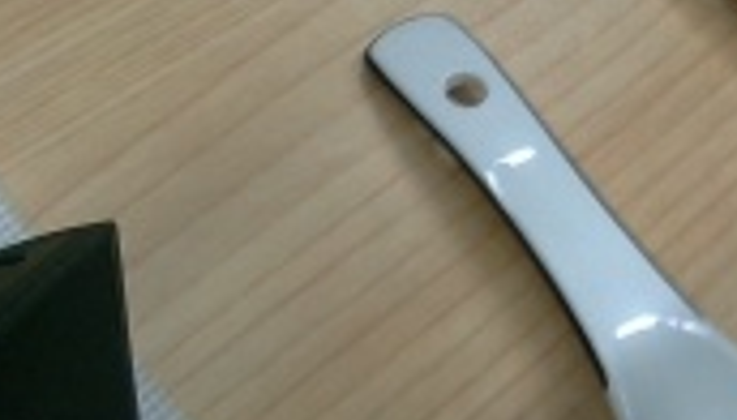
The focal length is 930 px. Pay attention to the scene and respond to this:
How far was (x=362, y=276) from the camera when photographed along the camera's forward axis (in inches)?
5.73

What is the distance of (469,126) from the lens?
147mm

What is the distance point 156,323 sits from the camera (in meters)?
0.14

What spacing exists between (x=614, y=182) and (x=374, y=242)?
4.1 centimetres

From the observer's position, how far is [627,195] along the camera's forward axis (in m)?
0.15

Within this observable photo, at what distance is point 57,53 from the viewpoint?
0.16m

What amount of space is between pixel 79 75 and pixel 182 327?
4.6 centimetres

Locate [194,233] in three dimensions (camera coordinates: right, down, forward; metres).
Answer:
(-0.026, 0.004, 0.148)

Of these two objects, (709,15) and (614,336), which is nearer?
(614,336)

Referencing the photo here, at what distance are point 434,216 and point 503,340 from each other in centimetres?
2.3

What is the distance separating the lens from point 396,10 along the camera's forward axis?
16.4cm

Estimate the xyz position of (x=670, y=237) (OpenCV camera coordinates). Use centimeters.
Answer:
(5.0, 0.5, 14.9)

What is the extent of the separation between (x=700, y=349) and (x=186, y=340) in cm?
7.6

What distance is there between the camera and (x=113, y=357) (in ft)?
0.29

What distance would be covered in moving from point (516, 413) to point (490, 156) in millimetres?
40

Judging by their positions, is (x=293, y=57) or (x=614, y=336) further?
(x=293, y=57)

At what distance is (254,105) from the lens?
156 millimetres

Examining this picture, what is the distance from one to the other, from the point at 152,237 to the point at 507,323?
5.6 centimetres

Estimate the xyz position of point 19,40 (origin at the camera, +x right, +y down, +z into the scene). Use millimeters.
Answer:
(-56, -27, 159)

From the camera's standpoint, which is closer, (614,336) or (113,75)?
(614,336)

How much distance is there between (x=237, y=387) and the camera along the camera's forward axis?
0.14 m
